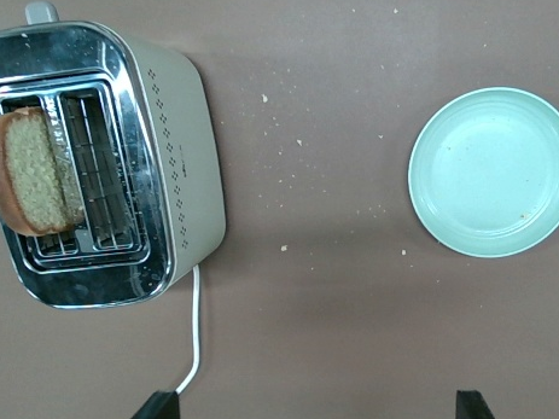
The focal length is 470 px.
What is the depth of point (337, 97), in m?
0.552
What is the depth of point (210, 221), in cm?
52.4
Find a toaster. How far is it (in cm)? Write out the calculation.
Location: (123, 104)
Opposite edges: (66, 22), (136, 301)
Apparent size = sqrt((136 - 66)^2 + (301 - 22)^2) = 288 px
True size: about 24.1 cm
Distance = focal length * true size / apparent size = 470 * 24.1 / 288 = 39.3 cm
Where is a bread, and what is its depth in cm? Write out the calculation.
Location: (27, 179)
Opposite edges: (8, 114), (50, 233)
Apparent size = sqrt((50 - 8)^2 + (233 - 114)^2) = 126 px
True size: about 10.0 cm
Distance = focal length * true size / apparent size = 470 * 10.0 / 126 = 37.3 cm
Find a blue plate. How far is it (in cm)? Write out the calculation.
Location: (494, 161)
Opposite edges: (432, 234), (557, 109)
Apparent size = sqrt((557 - 432)^2 + (234 - 109)^2) = 177 px
True size: about 19.9 cm
Distance = focal length * true size / apparent size = 470 * 19.9 / 177 = 52.8 cm
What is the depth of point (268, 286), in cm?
60.6
